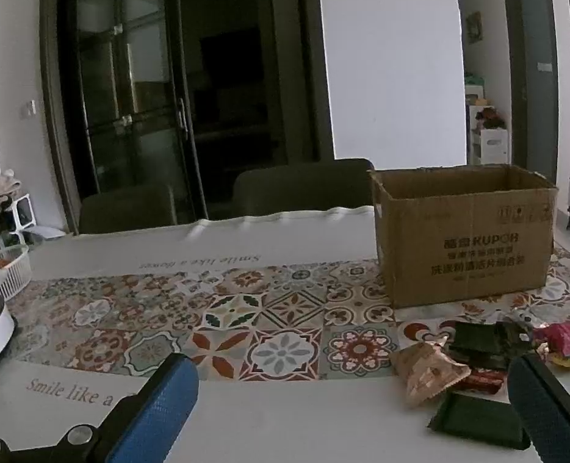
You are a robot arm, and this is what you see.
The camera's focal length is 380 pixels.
Give the range difference of the patterned table runner located at (235, 324) relative to the open cardboard box located at (464, 235). I'd say 8.5cm.
What depth does the camera see the tan crinkled bag located at (428, 373) at? The tan crinkled bag located at (428, 373) sits about 31.0cm away.
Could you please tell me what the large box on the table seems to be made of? Brown corrugated cardboard
Tell me how far it is between the patterned table runner located at (235, 324) and the dark green packet located at (476, 421). Roughly 33.4cm in a straight line.
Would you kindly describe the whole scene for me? A table indoors is covered with a white cloth that has a band of colourful, tile-like patterns across it. An open box stands towards the right, with several small packets lying in front of it, and dark chair backs show behind the table. Further back are dark-framed glass doors and a pale wall, while parts of a gripper show at the bottom edge.
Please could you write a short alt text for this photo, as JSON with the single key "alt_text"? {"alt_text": "An open box and several small packets on a table with a tile-patterned cloth, seen from a gripper's camera"}
